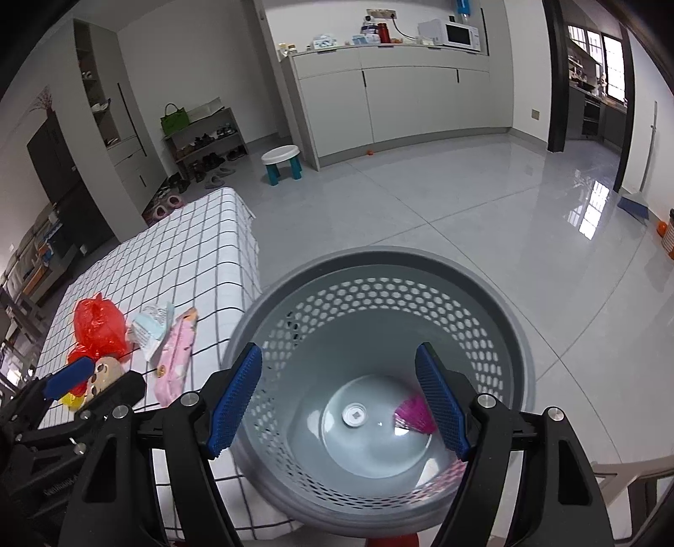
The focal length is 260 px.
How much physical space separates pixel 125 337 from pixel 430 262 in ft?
1.268

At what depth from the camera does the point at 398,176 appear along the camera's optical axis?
136.7 centimetres

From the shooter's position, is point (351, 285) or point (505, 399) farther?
point (351, 285)

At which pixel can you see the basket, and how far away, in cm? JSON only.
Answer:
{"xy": [522, 337], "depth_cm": 17.3}

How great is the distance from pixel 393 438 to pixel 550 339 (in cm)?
60.1

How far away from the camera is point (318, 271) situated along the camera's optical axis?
10.60 inches

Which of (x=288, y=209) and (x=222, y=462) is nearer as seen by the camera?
(x=222, y=462)

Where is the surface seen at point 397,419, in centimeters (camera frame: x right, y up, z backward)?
(9.6, -21.4, -37.3)

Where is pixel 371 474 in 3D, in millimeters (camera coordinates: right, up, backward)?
(50, -283, -314)

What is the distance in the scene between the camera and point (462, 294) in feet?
0.785

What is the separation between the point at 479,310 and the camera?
22.5 cm

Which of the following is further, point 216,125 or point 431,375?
point 216,125

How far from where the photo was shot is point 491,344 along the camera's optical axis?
0.214 meters

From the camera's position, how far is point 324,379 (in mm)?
375

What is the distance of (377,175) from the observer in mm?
1417

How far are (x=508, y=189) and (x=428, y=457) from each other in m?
1.403

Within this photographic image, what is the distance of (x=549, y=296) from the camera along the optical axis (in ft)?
2.194

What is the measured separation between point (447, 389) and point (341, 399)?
36.8cm
